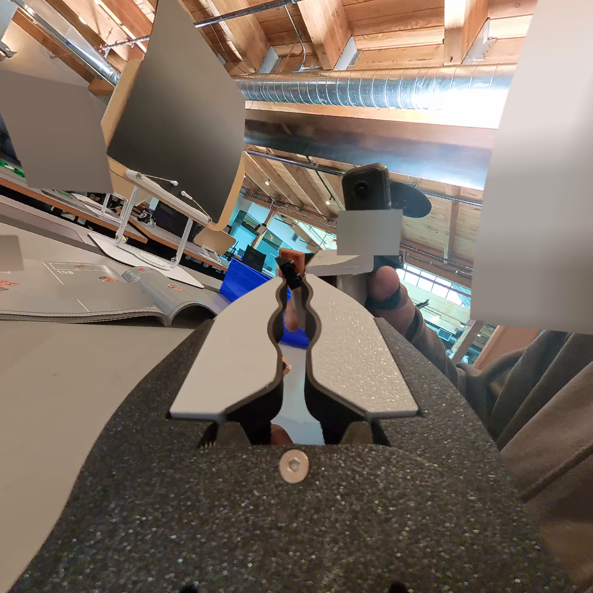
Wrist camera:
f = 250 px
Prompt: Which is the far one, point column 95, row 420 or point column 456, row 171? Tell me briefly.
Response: It would be point column 456, row 171.

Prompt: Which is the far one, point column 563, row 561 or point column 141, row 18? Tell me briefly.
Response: It would be point column 141, row 18.

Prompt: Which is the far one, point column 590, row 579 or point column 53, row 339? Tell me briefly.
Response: It would be point column 53, row 339.

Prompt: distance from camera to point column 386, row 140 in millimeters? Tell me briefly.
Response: I'd say 2502 millimeters.

